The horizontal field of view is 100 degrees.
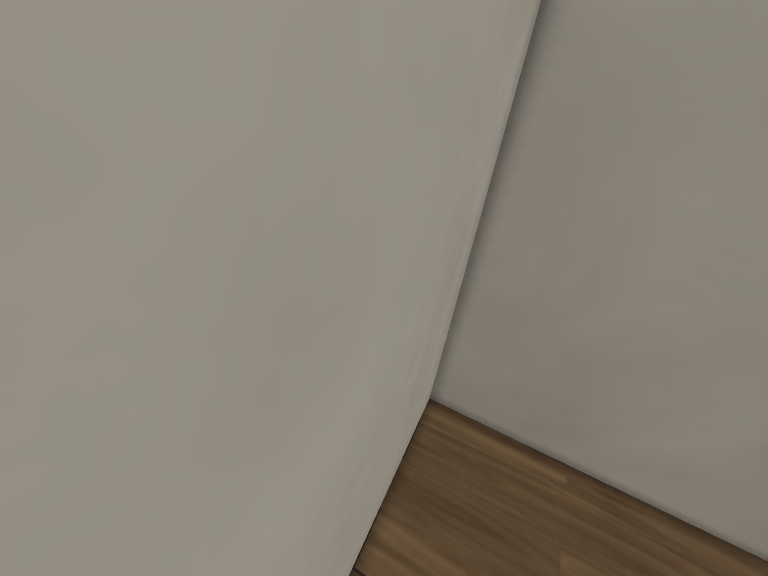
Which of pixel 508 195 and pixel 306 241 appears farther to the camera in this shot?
pixel 508 195

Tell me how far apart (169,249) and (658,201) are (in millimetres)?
641

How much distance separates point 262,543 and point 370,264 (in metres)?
0.20

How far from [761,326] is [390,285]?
667 mm

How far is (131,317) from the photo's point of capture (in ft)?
0.27

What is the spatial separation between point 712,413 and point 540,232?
0.52 m

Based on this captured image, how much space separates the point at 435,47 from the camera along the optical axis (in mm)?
186

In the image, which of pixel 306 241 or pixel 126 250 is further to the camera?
pixel 306 241

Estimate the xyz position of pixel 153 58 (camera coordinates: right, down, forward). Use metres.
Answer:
(-0.048, -0.048, 0.067)

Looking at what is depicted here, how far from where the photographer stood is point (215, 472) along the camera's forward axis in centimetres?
13.6

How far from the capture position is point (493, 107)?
1.281 ft

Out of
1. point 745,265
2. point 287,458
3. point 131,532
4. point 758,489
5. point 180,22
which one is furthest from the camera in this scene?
point 758,489

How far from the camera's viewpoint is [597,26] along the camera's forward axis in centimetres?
41.8

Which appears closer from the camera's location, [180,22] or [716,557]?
[180,22]

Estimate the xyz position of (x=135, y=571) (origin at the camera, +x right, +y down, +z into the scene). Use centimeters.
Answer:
(-8.8, 10.0, 11.4)

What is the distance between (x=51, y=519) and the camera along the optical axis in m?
0.08

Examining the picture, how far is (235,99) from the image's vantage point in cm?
8.6

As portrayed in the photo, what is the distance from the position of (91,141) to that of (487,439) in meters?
1.14

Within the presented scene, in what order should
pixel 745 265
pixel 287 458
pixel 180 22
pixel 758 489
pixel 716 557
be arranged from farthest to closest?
pixel 716 557
pixel 758 489
pixel 745 265
pixel 287 458
pixel 180 22

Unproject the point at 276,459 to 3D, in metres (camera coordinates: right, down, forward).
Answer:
(-0.062, 0.099, 0.186)

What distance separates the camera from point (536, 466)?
37.55 inches

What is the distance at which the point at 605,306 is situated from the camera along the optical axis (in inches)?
24.72

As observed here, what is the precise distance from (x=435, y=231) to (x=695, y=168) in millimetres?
413
